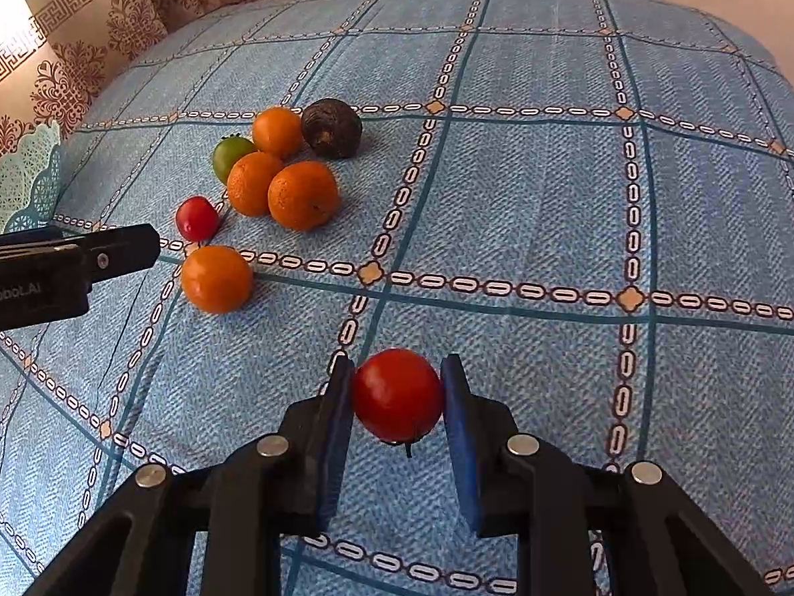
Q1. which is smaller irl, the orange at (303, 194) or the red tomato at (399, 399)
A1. The red tomato

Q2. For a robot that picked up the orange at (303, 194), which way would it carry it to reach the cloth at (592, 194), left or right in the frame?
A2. Right

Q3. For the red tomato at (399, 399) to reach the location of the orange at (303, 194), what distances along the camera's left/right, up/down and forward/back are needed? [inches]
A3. Left 1.9 inches, then up 2.8 inches, then forward 3.9 inches

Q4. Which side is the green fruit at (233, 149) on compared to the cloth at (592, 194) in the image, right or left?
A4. Left

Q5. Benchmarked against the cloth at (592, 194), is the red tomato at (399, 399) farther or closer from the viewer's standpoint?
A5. Closer

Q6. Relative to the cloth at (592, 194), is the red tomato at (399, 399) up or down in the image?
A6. Down

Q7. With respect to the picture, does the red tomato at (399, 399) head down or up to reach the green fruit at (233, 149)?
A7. Up

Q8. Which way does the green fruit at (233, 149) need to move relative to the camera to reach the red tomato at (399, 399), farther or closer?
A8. Closer

